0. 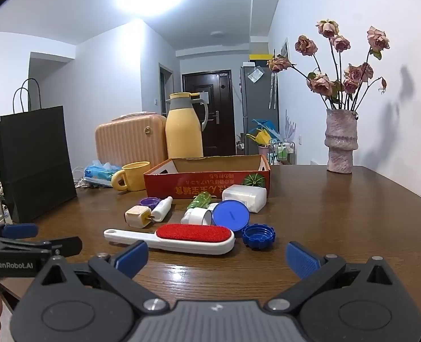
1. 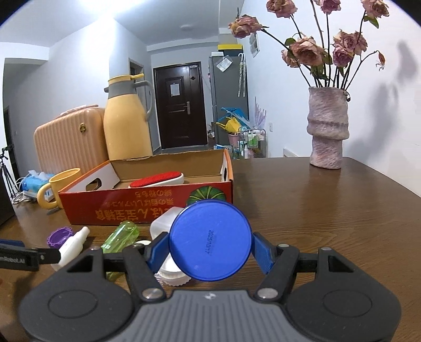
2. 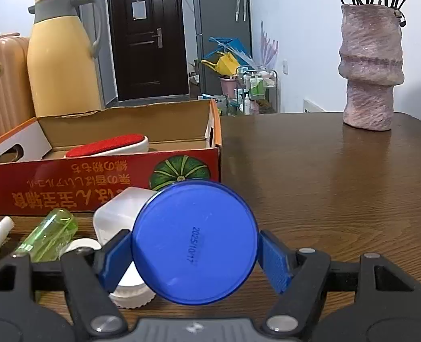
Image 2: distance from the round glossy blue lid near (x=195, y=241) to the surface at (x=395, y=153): 42.2 centimeters.
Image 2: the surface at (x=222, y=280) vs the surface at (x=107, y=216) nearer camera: The surface at (x=222, y=280).
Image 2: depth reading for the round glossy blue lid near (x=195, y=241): 13.4 centimeters.
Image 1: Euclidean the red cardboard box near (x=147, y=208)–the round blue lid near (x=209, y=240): 18.7 centimeters.
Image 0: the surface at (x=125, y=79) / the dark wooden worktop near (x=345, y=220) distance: 326.5 centimeters.
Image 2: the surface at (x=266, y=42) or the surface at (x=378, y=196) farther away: The surface at (x=266, y=42).
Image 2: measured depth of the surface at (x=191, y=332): 5.4 centimeters.
